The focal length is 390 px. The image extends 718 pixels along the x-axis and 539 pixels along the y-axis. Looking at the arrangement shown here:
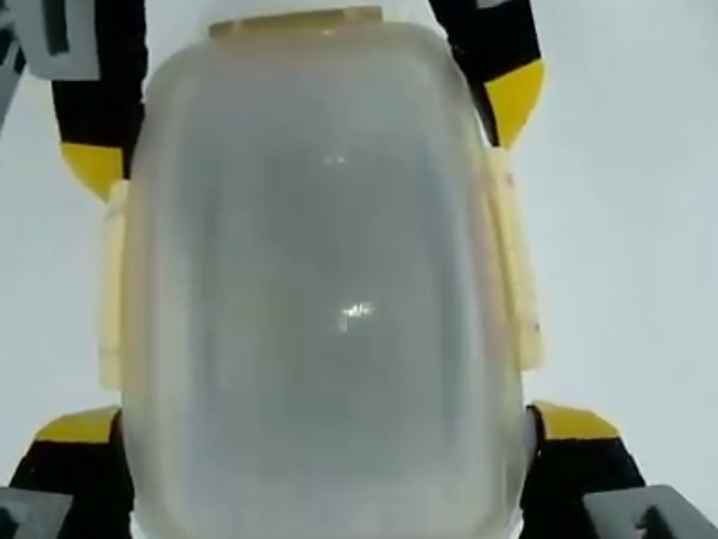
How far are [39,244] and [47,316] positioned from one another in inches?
1.70

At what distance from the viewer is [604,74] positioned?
0.197 metres

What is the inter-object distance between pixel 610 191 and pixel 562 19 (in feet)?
0.438

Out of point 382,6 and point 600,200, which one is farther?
point 382,6

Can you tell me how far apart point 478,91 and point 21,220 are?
0.251 m

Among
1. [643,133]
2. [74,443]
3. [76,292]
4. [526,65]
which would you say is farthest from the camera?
[643,133]

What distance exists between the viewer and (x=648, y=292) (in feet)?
0.555

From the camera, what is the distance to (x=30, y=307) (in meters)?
0.161

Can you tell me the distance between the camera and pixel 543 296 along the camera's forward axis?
0.168 meters

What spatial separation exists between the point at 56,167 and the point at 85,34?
0.168m

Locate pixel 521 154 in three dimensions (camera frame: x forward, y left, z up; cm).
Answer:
(18.3, -8.5, 5.7)

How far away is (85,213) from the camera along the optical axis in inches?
6.77

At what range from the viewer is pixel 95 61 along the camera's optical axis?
0.219ft

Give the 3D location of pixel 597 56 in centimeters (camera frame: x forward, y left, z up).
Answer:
(20.1, -16.7, 13.7)

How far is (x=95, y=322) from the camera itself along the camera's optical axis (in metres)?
0.162

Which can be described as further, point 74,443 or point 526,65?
point 526,65

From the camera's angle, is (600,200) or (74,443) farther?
(600,200)

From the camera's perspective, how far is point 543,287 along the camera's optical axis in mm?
169

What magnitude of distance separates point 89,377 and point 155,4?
9.84 inches

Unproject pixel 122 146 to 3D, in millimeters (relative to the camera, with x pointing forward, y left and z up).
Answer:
(95, 69, 35)

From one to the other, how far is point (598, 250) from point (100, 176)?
218 mm

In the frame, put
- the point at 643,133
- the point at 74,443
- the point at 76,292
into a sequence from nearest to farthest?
the point at 74,443
the point at 76,292
the point at 643,133

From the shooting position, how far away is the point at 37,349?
0.157 meters
